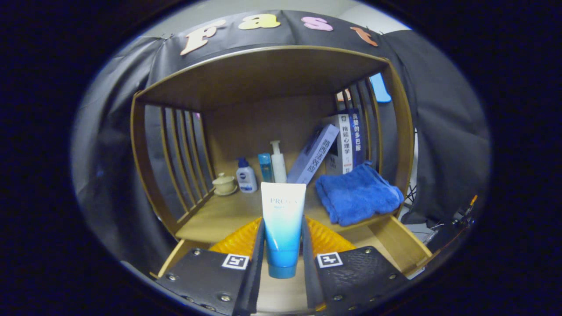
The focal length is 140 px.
nearest pick (the blue towel at (358, 197), the surface at (314, 142))	the blue towel at (358, 197)
nearest pick (the blue-white tube at (282, 228), the wooden bench at (219, 215))	the blue-white tube
nearest pick (the surface at (193, 225), the surface at (321, 236))	the surface at (321, 236)
nearest pick (the surface at (271, 109), the surface at (260, 225))	the surface at (260, 225)
